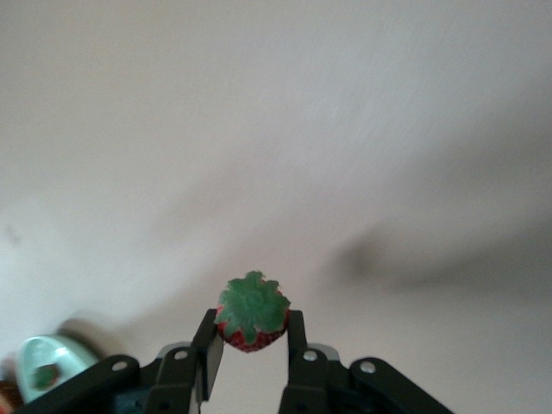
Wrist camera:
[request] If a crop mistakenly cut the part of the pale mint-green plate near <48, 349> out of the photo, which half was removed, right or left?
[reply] Left
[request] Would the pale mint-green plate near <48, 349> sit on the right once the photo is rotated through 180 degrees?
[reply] Yes
